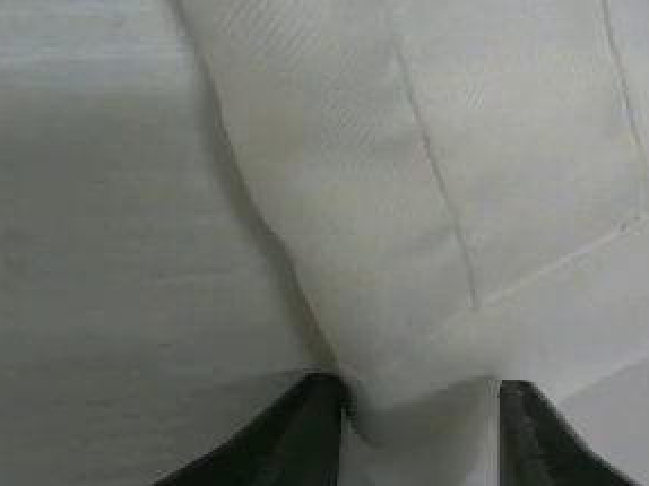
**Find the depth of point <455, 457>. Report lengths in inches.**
6.2 inches

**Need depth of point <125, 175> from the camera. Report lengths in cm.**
12.9 centimetres

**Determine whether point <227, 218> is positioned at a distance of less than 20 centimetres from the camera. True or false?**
True

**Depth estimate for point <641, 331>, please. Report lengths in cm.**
15.9 centimetres

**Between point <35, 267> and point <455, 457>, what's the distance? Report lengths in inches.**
3.1 inches

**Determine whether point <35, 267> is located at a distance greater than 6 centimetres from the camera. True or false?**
True

